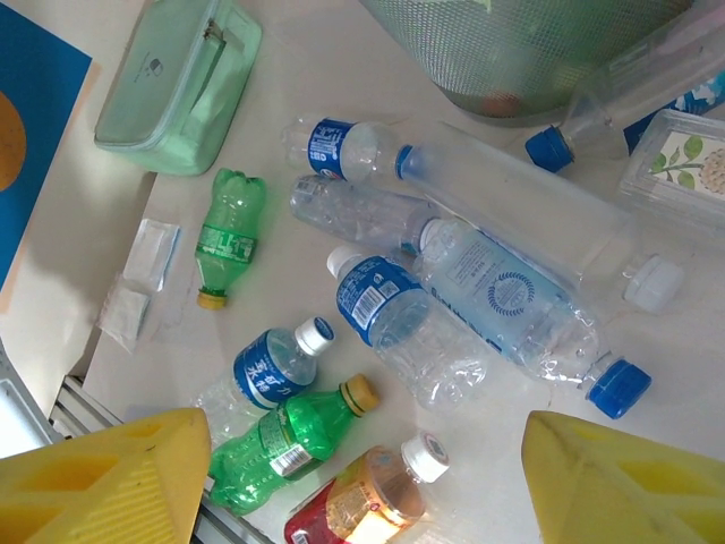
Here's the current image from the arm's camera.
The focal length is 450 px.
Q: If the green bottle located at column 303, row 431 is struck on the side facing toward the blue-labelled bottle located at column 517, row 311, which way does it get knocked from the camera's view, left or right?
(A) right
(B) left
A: B
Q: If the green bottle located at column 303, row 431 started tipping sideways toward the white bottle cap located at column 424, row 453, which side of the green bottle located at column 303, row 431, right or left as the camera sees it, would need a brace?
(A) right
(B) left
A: A
